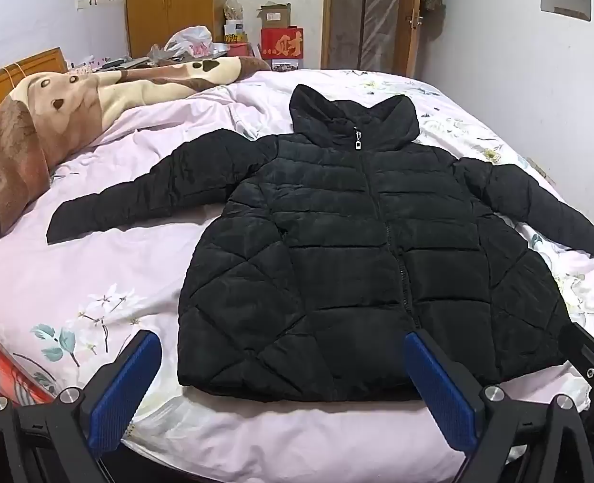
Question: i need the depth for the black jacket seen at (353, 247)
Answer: 36.9 centimetres

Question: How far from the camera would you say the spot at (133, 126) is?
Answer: 73.7 centimetres

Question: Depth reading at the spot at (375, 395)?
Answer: 24.3 centimetres

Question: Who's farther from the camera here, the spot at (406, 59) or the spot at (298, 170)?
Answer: the spot at (406, 59)

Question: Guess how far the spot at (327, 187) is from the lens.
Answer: 48.4 centimetres

